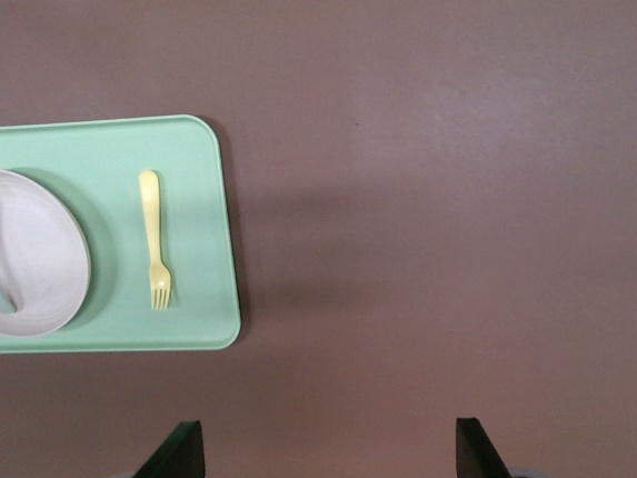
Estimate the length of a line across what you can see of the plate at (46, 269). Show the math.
Real span ≈ 17.9 cm
Edge pixels: (45, 188), (45, 334)
Span in the image = 334 - 188 = 146 px
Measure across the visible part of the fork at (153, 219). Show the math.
Real span ≈ 16.1 cm
Edge pixels: (149, 170), (162, 309)
Span in the image = √((162 - 149)² + (309 - 170)²) = 140 px
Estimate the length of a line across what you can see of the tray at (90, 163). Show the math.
Real span ≈ 27.3 cm
Edge pixels: (116, 120), (120, 350)
Span in the image = √((120 - 116)² + (350 - 120)²) = 230 px
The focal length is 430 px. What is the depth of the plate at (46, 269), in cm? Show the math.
Depth = focal length × real span / span in the image = 430 × 17.9 / 146 = 52.7 cm
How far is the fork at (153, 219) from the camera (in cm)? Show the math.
Depth = focal length × real span / span in the image = 430 × 16.1 / 140 = 49.5 cm
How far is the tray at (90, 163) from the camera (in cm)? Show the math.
Depth = focal length × real span / span in the image = 430 × 27.3 / 230 = 51.0 cm
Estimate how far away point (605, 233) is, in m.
0.45
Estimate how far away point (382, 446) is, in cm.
54.0
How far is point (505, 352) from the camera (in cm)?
49.4
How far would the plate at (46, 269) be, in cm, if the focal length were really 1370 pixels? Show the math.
Depth = focal length × real span / span in the image = 1370 × 17.9 / 146 = 168.0 cm
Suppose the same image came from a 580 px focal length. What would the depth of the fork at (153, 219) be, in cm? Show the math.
Depth = focal length × real span / span in the image = 580 × 16.1 / 140 = 66.7 cm
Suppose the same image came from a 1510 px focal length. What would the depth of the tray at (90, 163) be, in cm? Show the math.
Depth = focal length × real span / span in the image = 1510 × 27.3 / 230 = 179.2 cm
